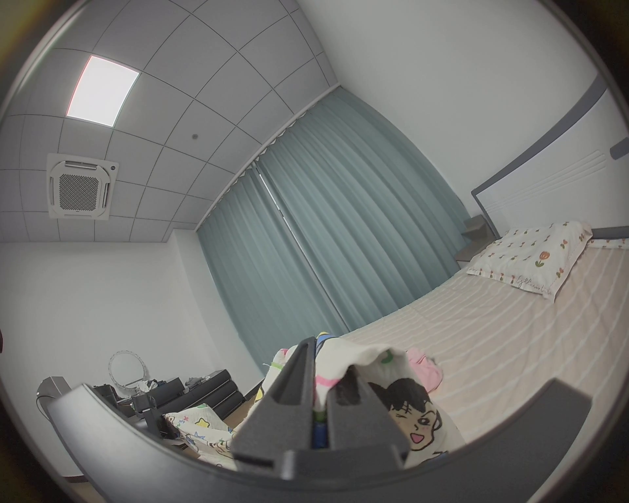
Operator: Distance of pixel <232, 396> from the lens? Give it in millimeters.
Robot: 1656 millimeters
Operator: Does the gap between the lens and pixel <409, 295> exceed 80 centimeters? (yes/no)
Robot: yes
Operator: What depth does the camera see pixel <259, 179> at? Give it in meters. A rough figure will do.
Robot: 2.16 meters
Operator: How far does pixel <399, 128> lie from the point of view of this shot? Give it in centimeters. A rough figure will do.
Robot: 141 centimeters
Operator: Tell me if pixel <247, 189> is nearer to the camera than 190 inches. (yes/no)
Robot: yes
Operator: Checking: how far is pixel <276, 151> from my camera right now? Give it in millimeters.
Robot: 2061 millimeters
